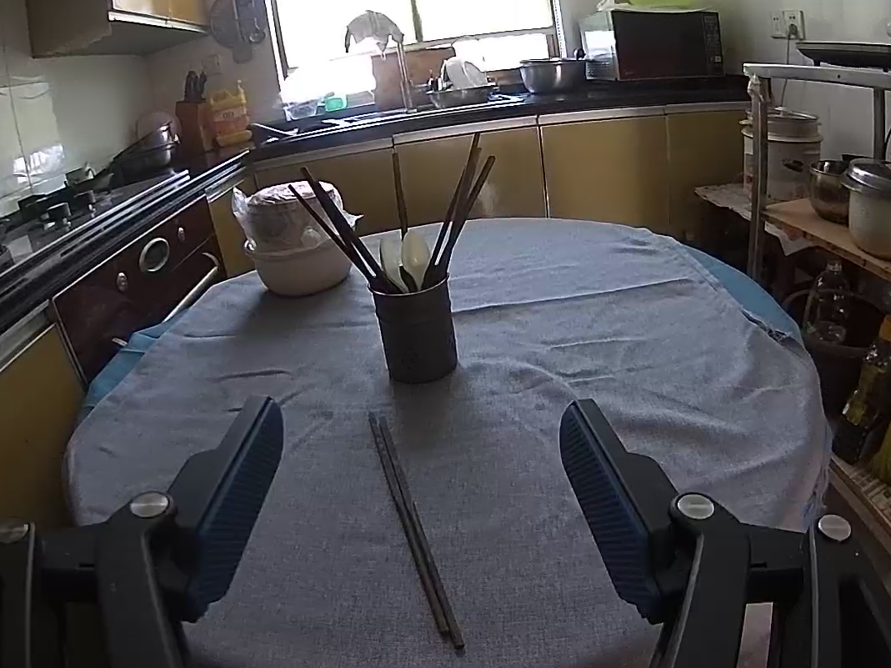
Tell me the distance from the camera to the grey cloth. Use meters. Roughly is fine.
0.24

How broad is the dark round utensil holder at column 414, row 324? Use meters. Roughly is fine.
0.07

